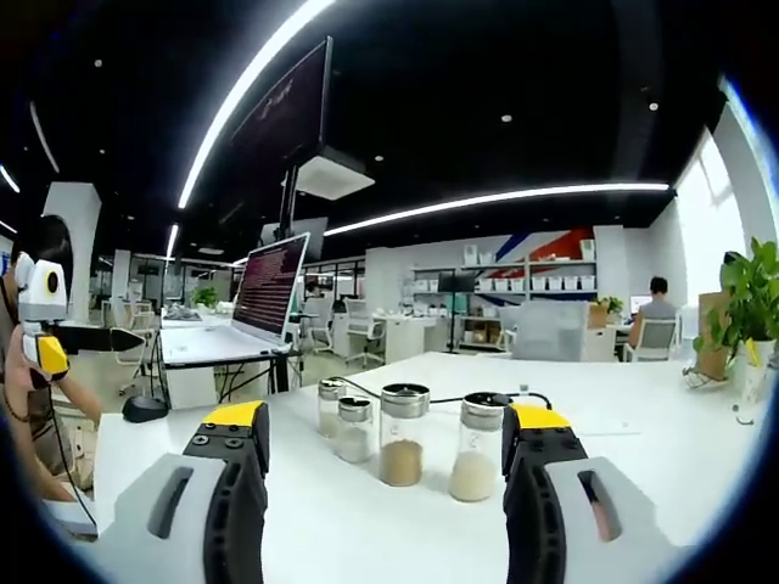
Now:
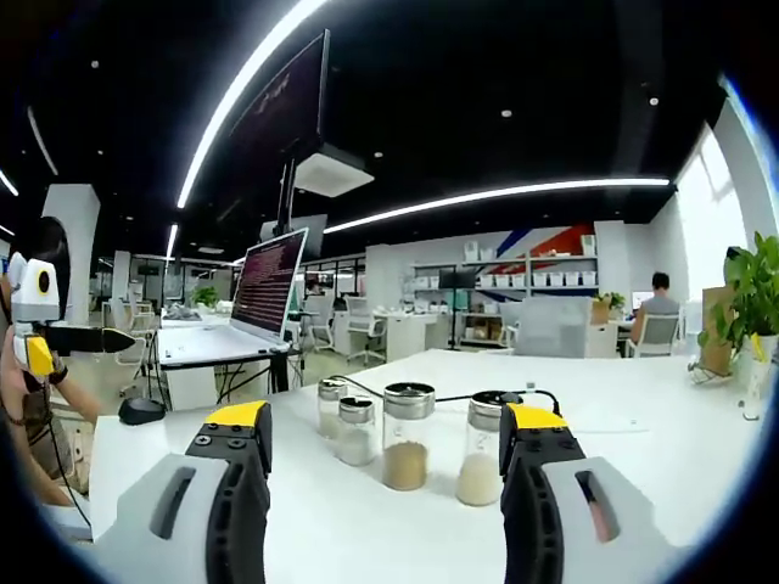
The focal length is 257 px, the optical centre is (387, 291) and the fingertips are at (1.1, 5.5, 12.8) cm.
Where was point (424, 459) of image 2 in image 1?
[419, 457]
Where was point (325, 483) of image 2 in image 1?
[324, 478]
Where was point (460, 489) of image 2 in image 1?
[453, 486]
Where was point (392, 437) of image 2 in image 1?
[389, 435]
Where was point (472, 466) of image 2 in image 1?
[465, 464]
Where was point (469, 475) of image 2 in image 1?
[462, 472]
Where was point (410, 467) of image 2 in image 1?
[406, 465]
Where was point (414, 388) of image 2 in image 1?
[410, 388]
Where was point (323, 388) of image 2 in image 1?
[323, 388]
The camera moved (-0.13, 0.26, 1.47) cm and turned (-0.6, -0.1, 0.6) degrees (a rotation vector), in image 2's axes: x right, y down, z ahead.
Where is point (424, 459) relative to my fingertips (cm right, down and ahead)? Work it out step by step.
Match in image 1: (419, 457)
Lens distortion: too large to triangulate
Depth by eye ≈ 23.3 cm
Right of the camera ≈ 3.9 cm
Down from the camera ≈ 18.2 cm
Offset = (right, down, depth) − fingertips = (3.9, 18.2, 23.3) − (1.1, 5.5, 12.8) = (2.8, 12.7, 10.5) cm
Is that point where the fingertips would close? no
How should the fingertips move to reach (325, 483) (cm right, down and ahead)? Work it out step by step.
Match in image 1: (324, 478)
Lens distortion: too large to triangulate
Depth by eye ≈ 23.2 cm
Right of the camera ≈ -7.3 cm
Down from the camera ≈ 22.6 cm
Offset = (right, down, depth) − fingertips = (-7.3, 22.6, 23.2) − (1.1, 5.5, 12.8) = (-8.4, 17.1, 10.4) cm
Is that point where the fingertips would close? no
